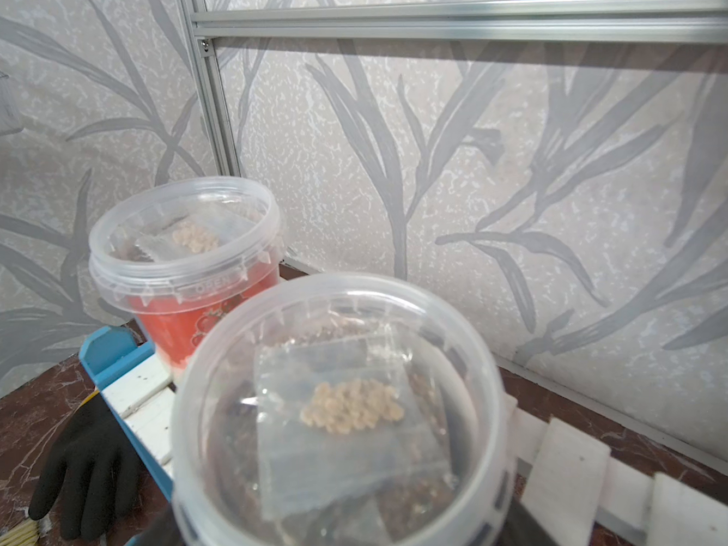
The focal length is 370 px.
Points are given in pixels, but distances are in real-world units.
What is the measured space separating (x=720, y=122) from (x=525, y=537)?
0.404 metres

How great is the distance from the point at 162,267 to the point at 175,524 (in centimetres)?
6.8

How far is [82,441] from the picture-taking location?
1.331 ft

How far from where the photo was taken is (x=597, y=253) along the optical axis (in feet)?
1.396

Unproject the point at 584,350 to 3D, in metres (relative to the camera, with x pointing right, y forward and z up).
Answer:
(0.276, 0.484, -0.091)

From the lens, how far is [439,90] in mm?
440

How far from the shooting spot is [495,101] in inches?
16.24

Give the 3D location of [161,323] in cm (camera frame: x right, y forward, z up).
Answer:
(-7.0, 12.3, -1.6)

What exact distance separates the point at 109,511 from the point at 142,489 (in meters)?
0.033

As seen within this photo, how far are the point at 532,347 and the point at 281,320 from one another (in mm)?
513

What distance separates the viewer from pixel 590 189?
401 mm

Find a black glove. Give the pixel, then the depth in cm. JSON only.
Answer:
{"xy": [91, 459], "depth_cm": 39.3}

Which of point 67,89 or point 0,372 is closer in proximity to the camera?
point 67,89

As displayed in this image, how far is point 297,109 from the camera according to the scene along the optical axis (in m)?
0.575

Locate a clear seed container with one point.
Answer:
(340, 419)

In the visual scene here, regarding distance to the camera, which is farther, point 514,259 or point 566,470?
point 514,259

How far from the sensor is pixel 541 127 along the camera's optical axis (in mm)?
400

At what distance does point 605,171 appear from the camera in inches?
15.20
